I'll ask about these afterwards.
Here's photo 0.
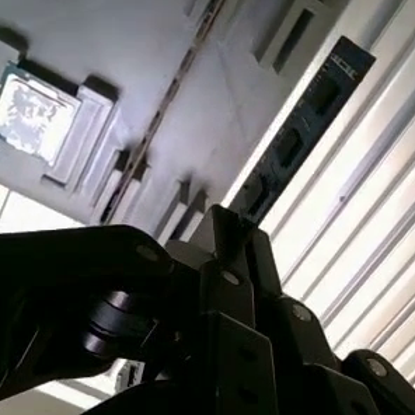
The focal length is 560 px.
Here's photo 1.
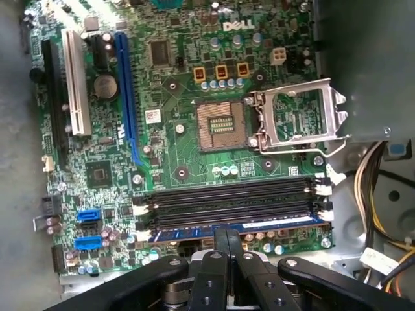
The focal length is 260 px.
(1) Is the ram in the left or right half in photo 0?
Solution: Right
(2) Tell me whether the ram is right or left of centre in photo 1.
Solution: Right
